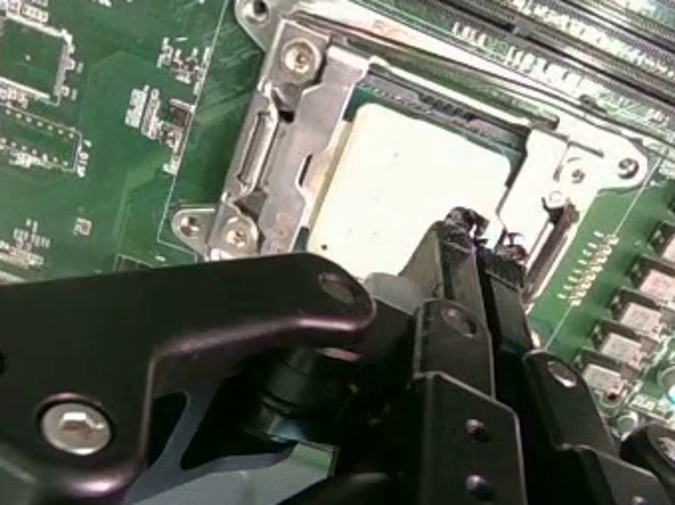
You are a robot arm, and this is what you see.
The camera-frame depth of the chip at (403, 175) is 18.6 centimetres.
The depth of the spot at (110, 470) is 6.9 centimetres.
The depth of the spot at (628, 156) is 18.6 centimetres.
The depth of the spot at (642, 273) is 19.6 centimetres.
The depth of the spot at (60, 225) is 20.8 centimetres.
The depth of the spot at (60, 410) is 7.3 centimetres.
